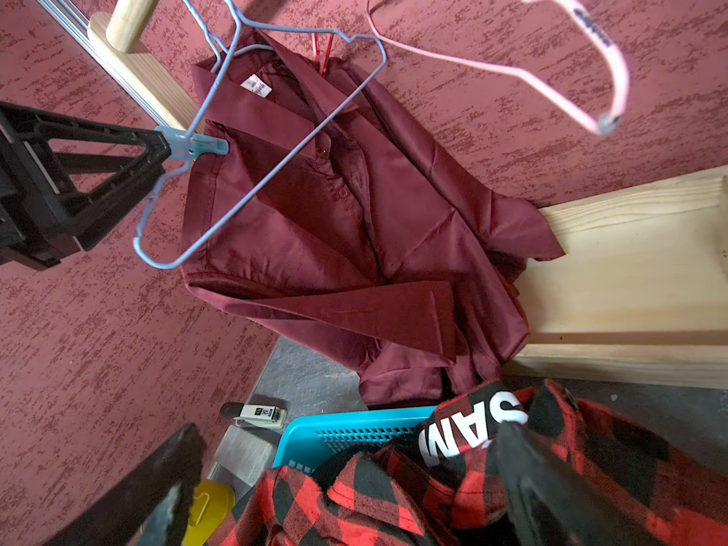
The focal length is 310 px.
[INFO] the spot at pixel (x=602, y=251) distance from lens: 453 mm.
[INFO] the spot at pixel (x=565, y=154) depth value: 458 mm.
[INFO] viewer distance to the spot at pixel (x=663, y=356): 312 mm.
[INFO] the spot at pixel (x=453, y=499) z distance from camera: 245 mm.
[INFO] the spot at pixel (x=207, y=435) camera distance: 714 mm.
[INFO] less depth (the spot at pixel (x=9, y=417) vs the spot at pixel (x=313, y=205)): The spot at pixel (x=313, y=205).
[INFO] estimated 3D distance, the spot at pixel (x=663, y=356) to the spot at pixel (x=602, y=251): 182 mm.
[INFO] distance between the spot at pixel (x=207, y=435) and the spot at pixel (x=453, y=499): 673 mm.
